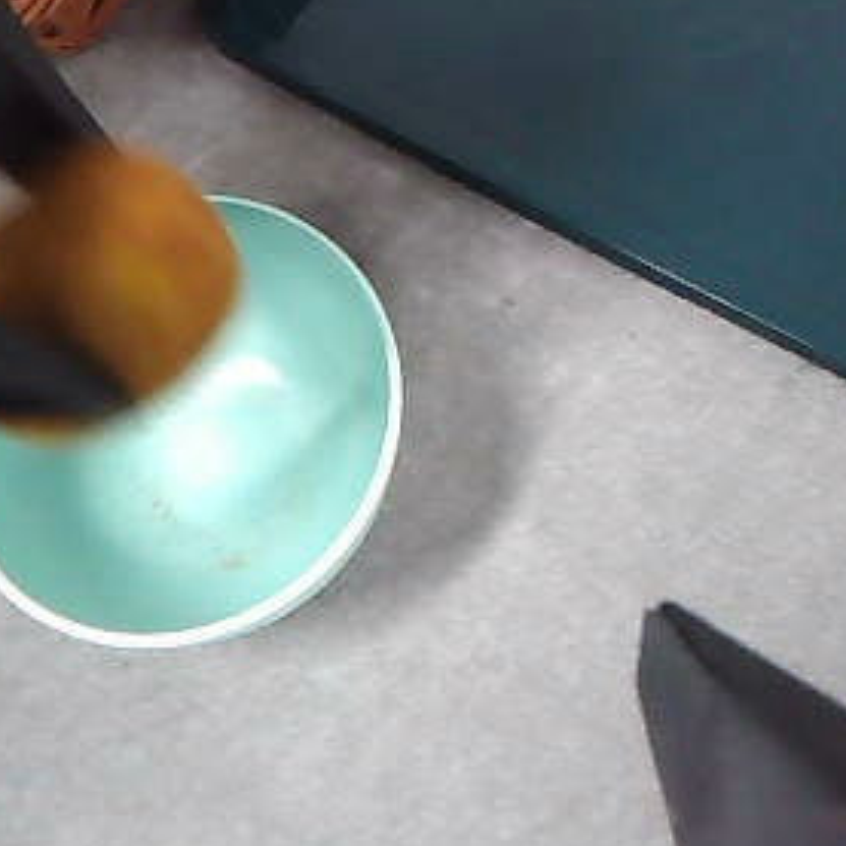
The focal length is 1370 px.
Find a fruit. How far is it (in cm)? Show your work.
Position in the image: (105, 270)
Edge pixels: (19, 203), (224, 324)
Size in the image = √((224 - 19)² + (324 - 203)²) = 238 px
Actual size ≈ 4.9 cm
Depth = focal length × actual size / size in the image = 1370 × 4.9 / 238 = 28.2 cm
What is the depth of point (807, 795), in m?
0.092
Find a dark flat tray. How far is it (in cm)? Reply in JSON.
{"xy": [691, 22], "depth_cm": 40.8}
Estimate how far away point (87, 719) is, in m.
0.376
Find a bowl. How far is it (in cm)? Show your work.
Position in the image: (279, 481)
Edge pixels: (17, 605), (378, 299)
Size in the image = √((378 - 17)² + (605 - 299)²) = 473 px
Actual size ≈ 12.2 cm
Depth = focal length × actual size / size in the image = 1370 × 12.2 / 473 = 35.3 cm
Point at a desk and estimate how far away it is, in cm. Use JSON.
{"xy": [569, 697], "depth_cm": 34.6}
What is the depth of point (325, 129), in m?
0.431
